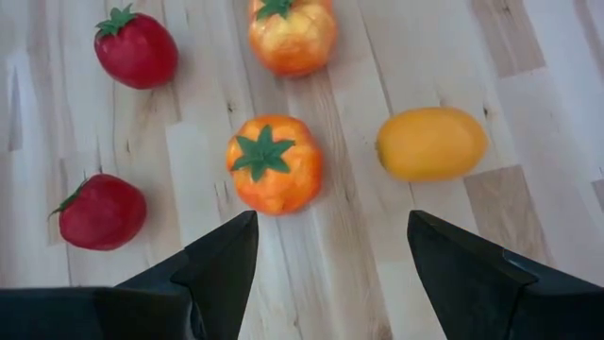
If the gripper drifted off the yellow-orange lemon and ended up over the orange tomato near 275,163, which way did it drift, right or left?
left
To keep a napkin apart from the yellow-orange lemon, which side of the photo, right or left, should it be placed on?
left
